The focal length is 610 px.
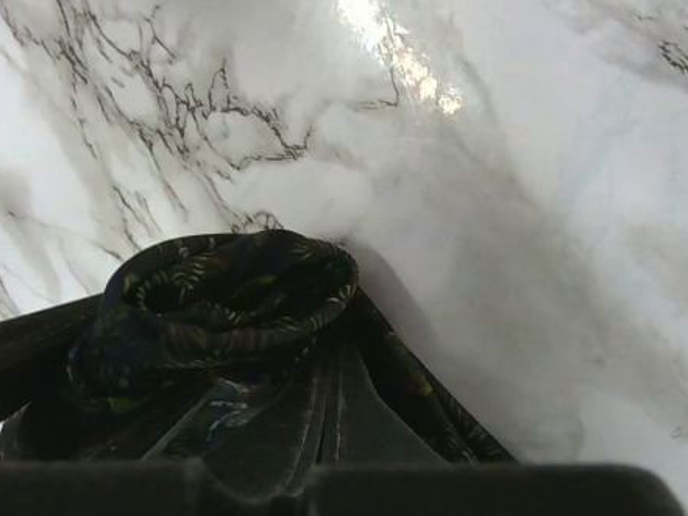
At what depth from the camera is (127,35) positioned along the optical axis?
0.164 meters

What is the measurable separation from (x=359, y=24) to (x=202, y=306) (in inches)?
2.62

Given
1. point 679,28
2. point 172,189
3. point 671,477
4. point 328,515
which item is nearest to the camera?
point 328,515

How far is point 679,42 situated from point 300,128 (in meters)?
0.079

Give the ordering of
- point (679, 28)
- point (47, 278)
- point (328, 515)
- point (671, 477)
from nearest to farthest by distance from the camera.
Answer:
point (328, 515)
point (679, 28)
point (671, 477)
point (47, 278)

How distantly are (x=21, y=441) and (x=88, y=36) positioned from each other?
0.113 m

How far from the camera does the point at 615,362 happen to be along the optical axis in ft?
0.397

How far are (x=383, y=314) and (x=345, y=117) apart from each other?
0.153ft

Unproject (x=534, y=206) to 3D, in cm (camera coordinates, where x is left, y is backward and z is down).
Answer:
(-3.8, -12.1, -1.0)

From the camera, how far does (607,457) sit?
0.128 m

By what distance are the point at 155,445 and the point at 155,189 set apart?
90 millimetres

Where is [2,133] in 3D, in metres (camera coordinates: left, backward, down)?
(0.114, -0.208, -0.042)

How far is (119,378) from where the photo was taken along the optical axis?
104 mm

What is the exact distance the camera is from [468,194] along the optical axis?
12.7 centimetres

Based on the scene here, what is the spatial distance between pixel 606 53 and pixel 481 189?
34 mm

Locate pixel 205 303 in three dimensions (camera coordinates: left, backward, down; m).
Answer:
(0.028, -0.123, 0.009)

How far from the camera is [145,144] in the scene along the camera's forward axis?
173mm

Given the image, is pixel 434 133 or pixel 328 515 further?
pixel 434 133

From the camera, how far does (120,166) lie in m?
0.181

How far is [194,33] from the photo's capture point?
0.152 metres

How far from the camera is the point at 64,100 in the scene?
0.609 ft

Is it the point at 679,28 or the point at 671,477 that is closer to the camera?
the point at 679,28

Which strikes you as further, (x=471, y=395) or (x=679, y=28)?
(x=471, y=395)
